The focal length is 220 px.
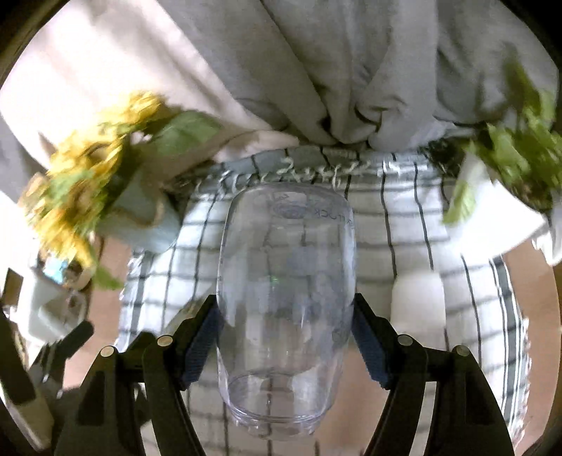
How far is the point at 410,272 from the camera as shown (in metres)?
0.244

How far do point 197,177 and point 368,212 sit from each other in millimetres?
305

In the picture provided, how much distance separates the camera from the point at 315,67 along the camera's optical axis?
20.1 cm

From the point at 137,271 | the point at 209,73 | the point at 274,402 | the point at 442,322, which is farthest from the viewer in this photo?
the point at 137,271

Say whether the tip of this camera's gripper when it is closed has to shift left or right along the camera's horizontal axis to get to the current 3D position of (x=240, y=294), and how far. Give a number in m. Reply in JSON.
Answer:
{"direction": "left", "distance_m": 0.020}

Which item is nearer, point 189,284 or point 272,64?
point 272,64

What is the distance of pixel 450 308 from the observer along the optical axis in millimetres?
207

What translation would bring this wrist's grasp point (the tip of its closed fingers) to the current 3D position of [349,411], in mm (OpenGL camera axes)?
(58, -117, -11)

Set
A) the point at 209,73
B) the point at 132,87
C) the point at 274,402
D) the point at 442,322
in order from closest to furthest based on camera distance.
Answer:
the point at 274,402 → the point at 442,322 → the point at 132,87 → the point at 209,73

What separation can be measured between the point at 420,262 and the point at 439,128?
0.692 ft

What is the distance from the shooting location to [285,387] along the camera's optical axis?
8.2 cm

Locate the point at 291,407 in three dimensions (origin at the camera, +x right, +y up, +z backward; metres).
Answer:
(0.004, -0.079, -0.079)

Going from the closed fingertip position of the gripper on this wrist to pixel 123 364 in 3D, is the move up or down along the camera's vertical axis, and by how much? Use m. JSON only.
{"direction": "down", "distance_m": 0.017}

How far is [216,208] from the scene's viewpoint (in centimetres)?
36.8

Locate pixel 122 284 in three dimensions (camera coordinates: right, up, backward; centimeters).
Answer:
(-32.6, -9.1, -34.2)

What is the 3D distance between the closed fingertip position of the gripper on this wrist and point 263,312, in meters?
0.041

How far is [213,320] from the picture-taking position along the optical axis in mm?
98

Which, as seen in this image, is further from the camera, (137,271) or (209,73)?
(137,271)

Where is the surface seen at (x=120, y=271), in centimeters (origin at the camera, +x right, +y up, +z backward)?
(-34.6, -6.7, -36.2)

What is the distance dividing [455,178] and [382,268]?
21.1 centimetres

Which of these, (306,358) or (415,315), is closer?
(306,358)

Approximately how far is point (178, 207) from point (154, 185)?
0.109m

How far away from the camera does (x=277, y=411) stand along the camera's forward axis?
78mm

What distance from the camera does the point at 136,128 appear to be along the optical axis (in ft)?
0.621

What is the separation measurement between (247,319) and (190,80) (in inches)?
12.69

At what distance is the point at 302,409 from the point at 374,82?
1.016ft

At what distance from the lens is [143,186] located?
244mm
